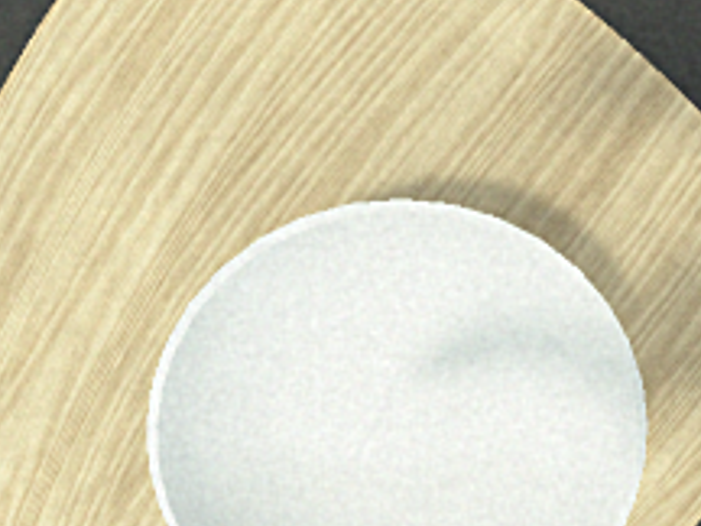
the bowl at (397, 430) observed depth (metres):
0.204
range to point (624, 76) (metres):
0.192
distance camera to point (173, 17) (metres):
0.198
point (527, 349) → point (173, 17) length (metres):
0.165
depth to point (527, 349) (metres):
0.190
